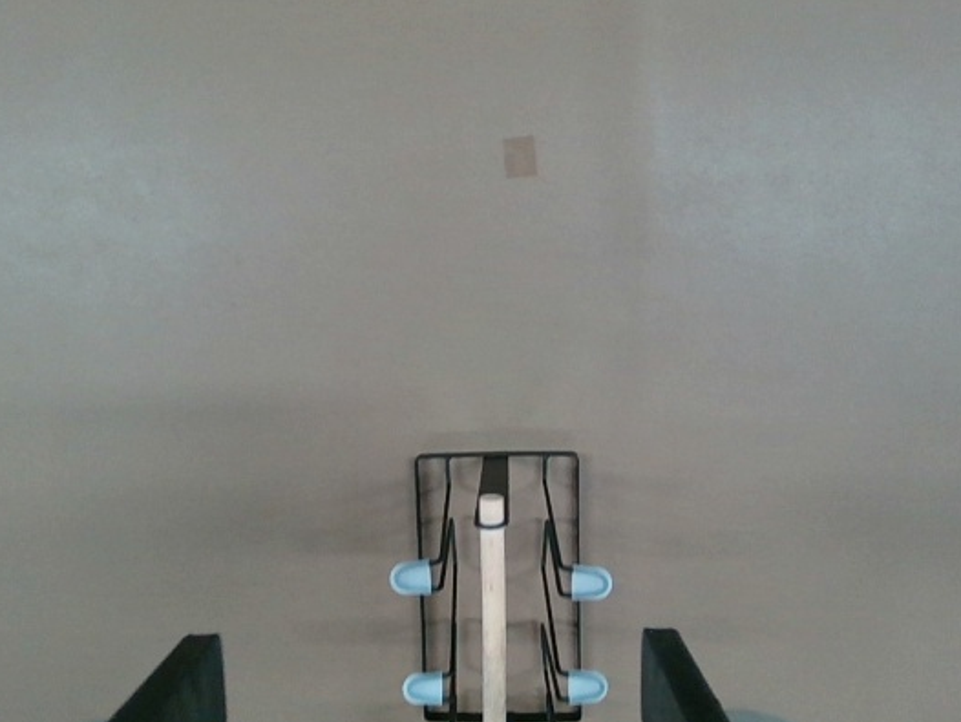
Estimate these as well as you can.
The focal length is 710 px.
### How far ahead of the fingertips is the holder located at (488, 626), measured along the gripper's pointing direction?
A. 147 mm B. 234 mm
B.

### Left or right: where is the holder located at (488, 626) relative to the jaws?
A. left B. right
B.

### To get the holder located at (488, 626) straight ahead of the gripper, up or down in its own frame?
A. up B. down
B.

